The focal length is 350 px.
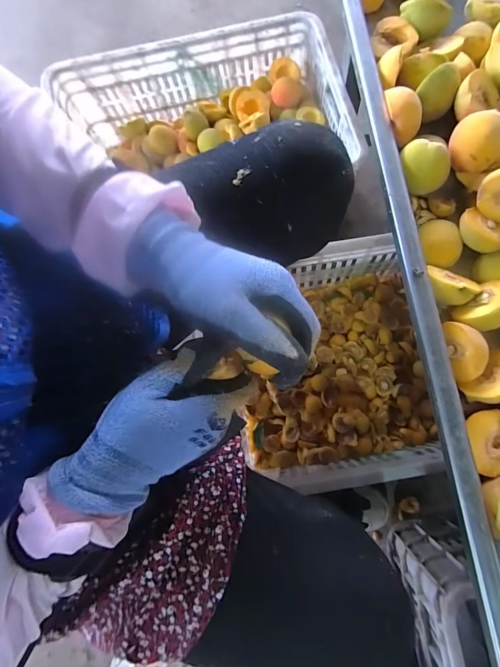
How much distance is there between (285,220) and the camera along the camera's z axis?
366 mm

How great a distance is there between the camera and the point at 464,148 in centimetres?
33.5

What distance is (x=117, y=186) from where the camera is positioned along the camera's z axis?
23.2cm

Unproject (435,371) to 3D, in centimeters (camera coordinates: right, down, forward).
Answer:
(17.2, 3.4, 30.1)

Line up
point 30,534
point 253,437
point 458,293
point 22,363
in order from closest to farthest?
point 22,363
point 30,534
point 458,293
point 253,437

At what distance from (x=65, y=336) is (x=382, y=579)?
316 mm

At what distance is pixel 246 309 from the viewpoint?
0.21 metres

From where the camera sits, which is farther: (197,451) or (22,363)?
(197,451)

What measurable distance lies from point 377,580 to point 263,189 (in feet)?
1.20

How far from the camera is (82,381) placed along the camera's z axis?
28.7 cm

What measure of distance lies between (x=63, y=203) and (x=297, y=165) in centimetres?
21.4

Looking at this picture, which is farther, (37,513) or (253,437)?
(253,437)

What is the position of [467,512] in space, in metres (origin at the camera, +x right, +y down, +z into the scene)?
(0.185, 0.150, 0.275)

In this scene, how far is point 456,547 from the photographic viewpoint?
21.75 inches

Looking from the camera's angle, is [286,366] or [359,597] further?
[359,597]

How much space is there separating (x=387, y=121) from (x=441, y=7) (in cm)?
17.8

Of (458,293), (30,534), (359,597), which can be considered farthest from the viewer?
(458,293)

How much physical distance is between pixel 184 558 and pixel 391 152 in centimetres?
43.2

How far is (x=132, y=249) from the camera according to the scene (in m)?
0.24

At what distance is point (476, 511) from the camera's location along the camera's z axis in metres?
0.27

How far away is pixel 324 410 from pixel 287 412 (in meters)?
0.06

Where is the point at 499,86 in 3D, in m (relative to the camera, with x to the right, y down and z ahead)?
(0.289, -0.283, 0.363)

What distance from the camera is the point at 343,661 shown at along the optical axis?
27.7 centimetres
